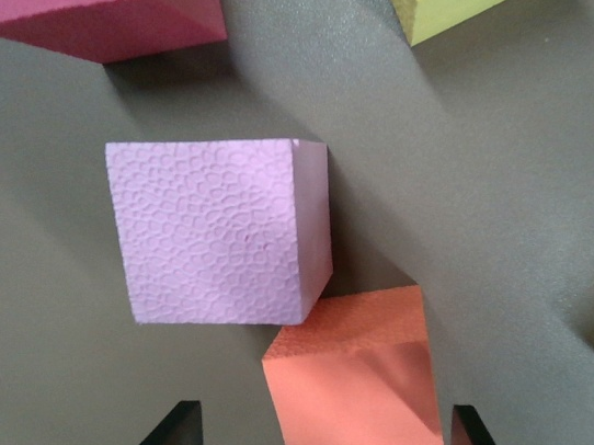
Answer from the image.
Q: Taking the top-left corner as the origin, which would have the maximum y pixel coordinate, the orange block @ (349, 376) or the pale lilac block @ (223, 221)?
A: the orange block
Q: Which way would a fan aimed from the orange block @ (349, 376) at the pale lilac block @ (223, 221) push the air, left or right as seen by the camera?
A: left
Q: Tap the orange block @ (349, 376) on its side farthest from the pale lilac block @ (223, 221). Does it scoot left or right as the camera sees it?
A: left
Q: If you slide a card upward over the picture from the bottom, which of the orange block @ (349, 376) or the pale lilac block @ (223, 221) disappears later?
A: the pale lilac block
